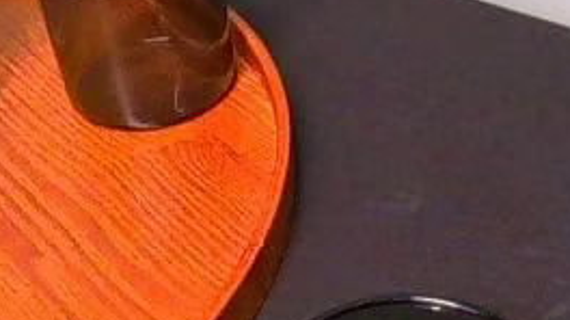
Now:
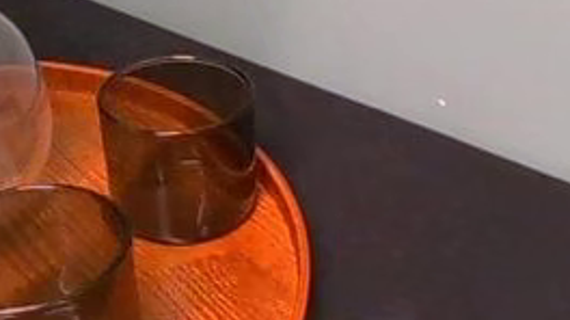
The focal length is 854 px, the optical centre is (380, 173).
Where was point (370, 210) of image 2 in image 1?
[372, 83]
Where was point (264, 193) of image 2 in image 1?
[245, 68]
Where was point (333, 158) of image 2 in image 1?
[331, 29]
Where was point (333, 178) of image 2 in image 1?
[331, 50]
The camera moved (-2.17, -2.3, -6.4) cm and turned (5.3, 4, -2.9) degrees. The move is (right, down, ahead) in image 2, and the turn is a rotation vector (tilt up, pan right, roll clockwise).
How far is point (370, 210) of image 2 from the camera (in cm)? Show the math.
Match in image 1: (372, 83)
Lens distortion: small
Corrected for the turn = (372, 83) rotated by (-5.3, -4, 2.9) degrees = (315, 160)
Shift in x = 315 - 370 = -55 px
Pixels from centre = 315 - 380 = -65 px
Depth = (focal length * move right - pixels from centre * move ahead) / shift = (854 * (-2.17) - (-65) * (-6.4)) / (-55) = (-1853.18 - 416) / (-55) = -2269.18 / (-55) = 41.3 cm
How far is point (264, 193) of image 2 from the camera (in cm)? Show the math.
Match in image 1: (245, 68)
Lens distortion: small
Corrected for the turn = (245, 68) rotated by (-5.3, -4, 2.9) degrees = (188, 138)
Shift in x = 188 - 264 = -76 px
Pixels from centre = 188 - 380 = -192 px
Depth = (focal length * move right - pixels from centre * move ahead) / shift = (854 * (-2.17) - (-192) * (-6.4)) / (-76) = (-1853.18 - 1228.8) / (-76) = -3081.98 / (-76) = 40.6 cm
